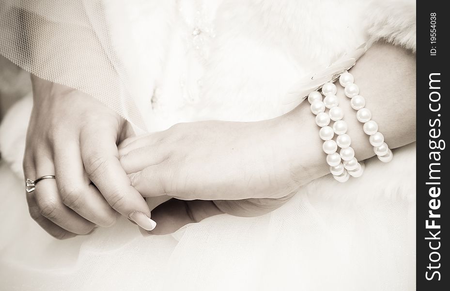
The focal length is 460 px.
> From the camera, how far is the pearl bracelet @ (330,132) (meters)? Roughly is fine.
0.25 meters
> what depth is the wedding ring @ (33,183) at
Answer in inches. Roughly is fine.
12 inches
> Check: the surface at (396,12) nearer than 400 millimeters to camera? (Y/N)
Y
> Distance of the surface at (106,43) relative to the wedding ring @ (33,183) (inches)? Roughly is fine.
4 inches
